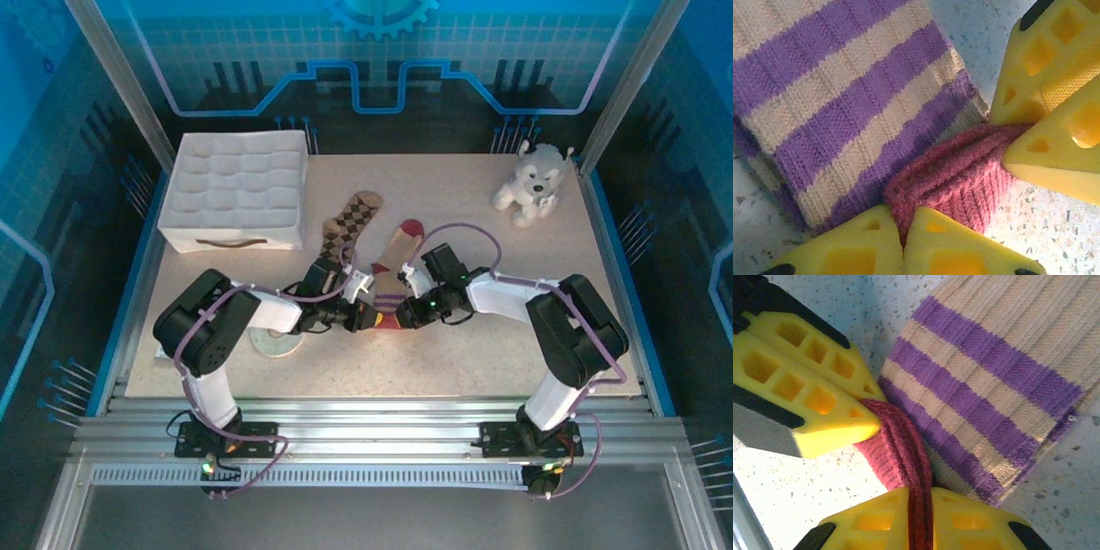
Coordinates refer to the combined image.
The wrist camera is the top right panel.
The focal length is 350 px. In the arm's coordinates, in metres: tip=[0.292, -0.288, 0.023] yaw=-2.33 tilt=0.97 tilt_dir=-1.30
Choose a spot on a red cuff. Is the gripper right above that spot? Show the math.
Red cuff: at (952, 179)
Going straight down, the gripper lands at: (877, 228)
Offset right in the picture ~ 0.010 m
Offset up in the picture ~ 0.014 m
Picture right, in the arm's axes = (cos(yaw), sin(yaw)) = (cos(-2.33), sin(-2.33)) = (-0.688, -0.725)
Picture up, in the arm's axes = (-sin(yaw), cos(yaw)) = (0.725, -0.688)
Move = offset right * picture right + offset up * picture up = 0.010 * (-0.688, -0.725) + 0.014 * (0.725, -0.688) = (0.003, -0.017) m
Target = tip + move = (0.292, -0.288) + (0.003, -0.017) = (0.295, -0.305) m
Length of the move = sqrt(0.003**2 + (-0.017)**2) = 0.017 m
Lined up (within 0.02 m)? 0.017 < 0.02, so yes
